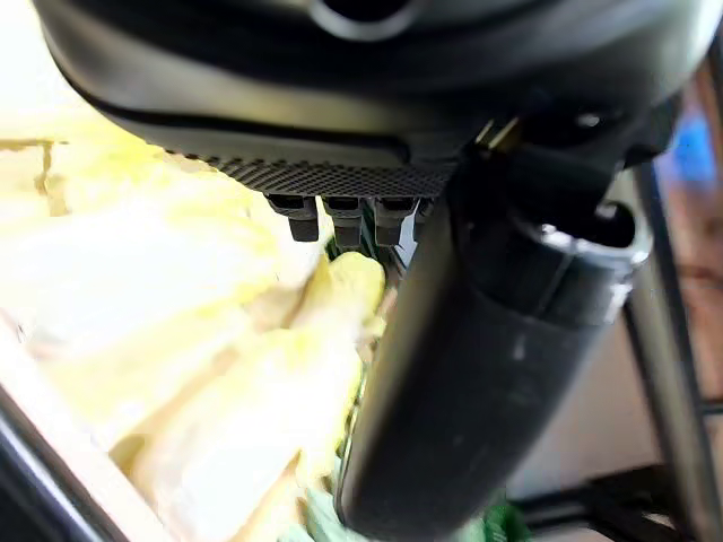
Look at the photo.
Say the depth of the spot at (x=364, y=69).
It's 1.8 inches away.
Which one is closer up, the spot at (x=582, y=363) or the spot at (x=57, y=174)?
The spot at (x=582, y=363) is closer.
distance camera the spot at (x=263, y=183)
About 3.3 inches from the camera.
